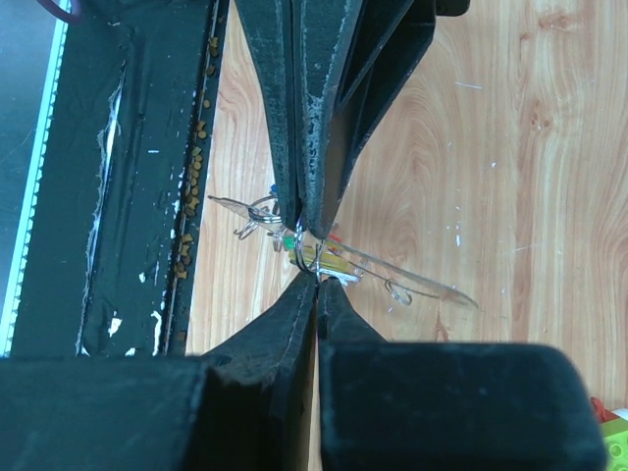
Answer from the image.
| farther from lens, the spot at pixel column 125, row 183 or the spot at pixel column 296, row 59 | The spot at pixel column 125, row 183 |
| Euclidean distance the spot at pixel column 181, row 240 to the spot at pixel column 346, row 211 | 139 mm |
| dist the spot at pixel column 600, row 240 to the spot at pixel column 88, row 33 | 464 mm |
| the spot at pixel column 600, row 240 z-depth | 332 mm |
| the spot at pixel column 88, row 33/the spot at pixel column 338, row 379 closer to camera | The spot at pixel column 338, row 379 |
